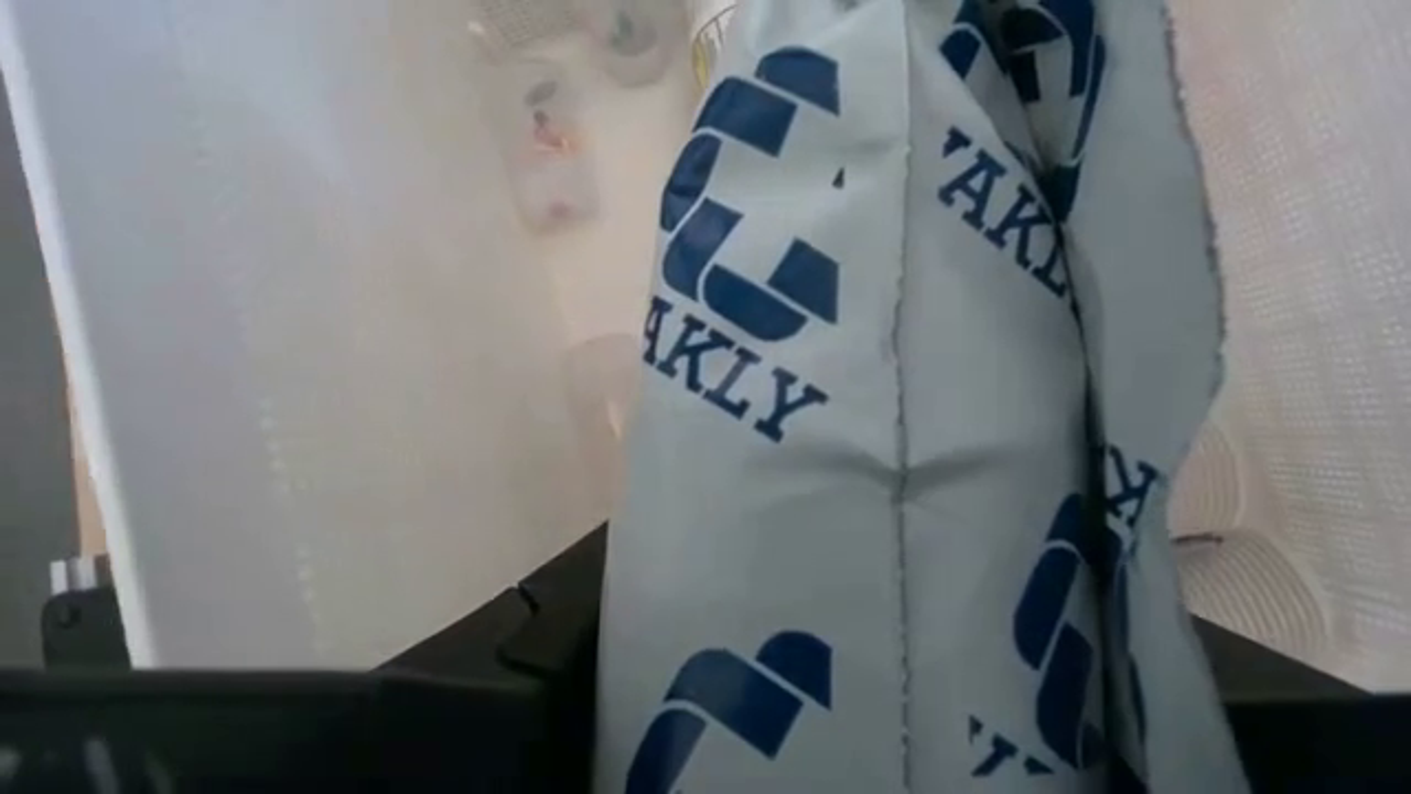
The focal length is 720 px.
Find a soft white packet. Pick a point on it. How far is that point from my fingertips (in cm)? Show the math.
Where the fingertips would meet: at (778, 528), depth: about 11.0 cm
Soft white packet: at (898, 627), depth: about 5.8 cm
Ahead = object depth - fingertip depth = 5.8 - 11.0 = -5.2 cm
Right of the fingertips: about 0.5 cm
Down from the fingertips: about -0.1 cm
Distance = sqrt(ahead^2 + right^2 + down^2) = sqrt((-5.2)^2 + 0.5^2 + (-0.1)^2) = 5.2 cm
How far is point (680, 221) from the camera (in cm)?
6.9
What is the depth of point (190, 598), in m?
0.102
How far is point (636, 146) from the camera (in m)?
0.313
